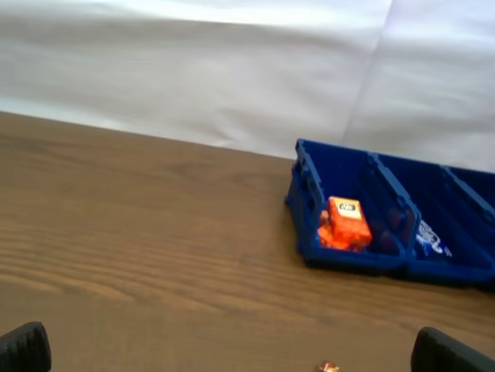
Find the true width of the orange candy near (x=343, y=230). 5.1 cm, roughly.
